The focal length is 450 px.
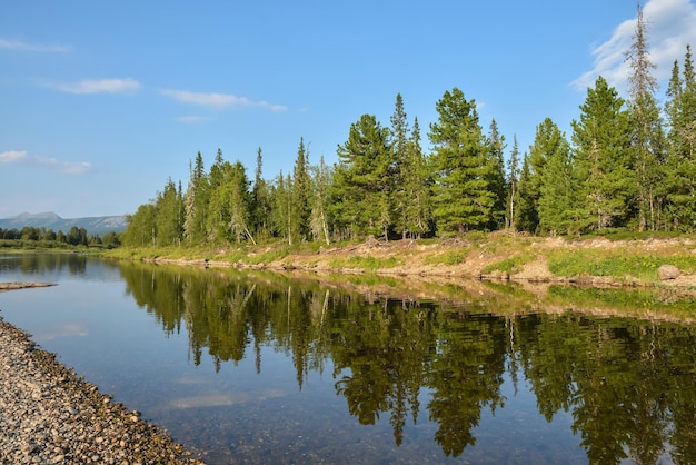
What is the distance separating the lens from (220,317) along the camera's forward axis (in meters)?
29.4

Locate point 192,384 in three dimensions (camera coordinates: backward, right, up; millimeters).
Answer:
(-15695, -5445, -5328)

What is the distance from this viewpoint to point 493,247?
170 ft

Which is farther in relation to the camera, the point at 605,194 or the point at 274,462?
the point at 605,194

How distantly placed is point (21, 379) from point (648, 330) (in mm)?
26593

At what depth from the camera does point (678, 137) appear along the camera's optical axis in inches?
1729

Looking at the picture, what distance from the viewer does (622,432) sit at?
11.0m

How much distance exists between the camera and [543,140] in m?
70.6

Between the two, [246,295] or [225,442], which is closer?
[225,442]

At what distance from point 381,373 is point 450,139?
4848 cm

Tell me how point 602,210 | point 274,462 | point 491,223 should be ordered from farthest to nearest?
point 491,223
point 602,210
point 274,462

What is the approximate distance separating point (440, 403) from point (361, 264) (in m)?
49.9

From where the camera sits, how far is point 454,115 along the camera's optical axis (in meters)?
59.6

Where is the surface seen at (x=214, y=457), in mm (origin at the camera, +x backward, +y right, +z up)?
(-10070, -3018, -5071)

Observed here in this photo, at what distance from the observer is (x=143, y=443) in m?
10.4

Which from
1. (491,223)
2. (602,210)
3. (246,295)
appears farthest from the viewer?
(491,223)

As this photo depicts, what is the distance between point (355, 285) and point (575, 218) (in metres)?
28.8

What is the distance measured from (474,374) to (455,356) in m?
2.32

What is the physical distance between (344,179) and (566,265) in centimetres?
3729

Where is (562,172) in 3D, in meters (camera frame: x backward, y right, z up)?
(-58.25, 27.88, 7.75)

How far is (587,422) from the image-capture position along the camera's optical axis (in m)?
11.9

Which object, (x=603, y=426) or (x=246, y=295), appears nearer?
(x=603, y=426)

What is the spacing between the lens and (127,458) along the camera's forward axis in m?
9.43
